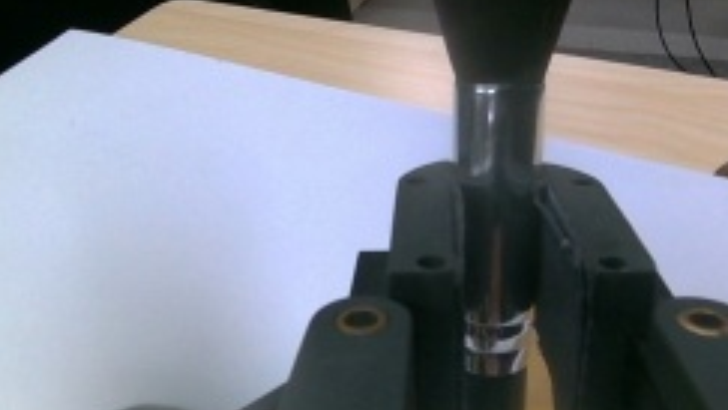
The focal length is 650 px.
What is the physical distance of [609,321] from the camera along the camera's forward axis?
0.072 meters

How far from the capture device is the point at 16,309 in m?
0.334

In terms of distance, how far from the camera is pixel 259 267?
0.312 m

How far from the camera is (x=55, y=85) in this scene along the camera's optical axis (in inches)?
19.85

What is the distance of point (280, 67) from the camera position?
486 millimetres

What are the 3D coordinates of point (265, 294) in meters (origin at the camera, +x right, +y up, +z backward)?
(-0.043, -0.040, -0.299)

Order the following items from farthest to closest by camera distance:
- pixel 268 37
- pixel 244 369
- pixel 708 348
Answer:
pixel 268 37, pixel 244 369, pixel 708 348

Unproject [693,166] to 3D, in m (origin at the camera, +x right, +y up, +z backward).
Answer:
(0.167, 0.020, -0.312)

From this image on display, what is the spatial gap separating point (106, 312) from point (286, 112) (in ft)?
0.507

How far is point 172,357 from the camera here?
287 millimetres

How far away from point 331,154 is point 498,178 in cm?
28.3

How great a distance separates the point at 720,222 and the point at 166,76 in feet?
1.221

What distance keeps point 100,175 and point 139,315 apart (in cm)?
12.7

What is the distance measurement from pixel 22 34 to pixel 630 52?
4.200ft

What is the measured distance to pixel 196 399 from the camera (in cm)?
26.8

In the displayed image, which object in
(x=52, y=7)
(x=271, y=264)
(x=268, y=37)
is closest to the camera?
(x=271, y=264)

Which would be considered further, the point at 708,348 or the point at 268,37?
the point at 268,37

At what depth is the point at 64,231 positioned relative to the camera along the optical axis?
370mm

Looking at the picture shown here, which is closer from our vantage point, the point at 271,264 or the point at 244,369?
the point at 244,369

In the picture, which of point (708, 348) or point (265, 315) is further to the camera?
point (265, 315)

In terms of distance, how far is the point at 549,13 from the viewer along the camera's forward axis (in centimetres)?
7.5

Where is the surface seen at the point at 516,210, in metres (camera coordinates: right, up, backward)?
(0.020, -0.001, -0.085)
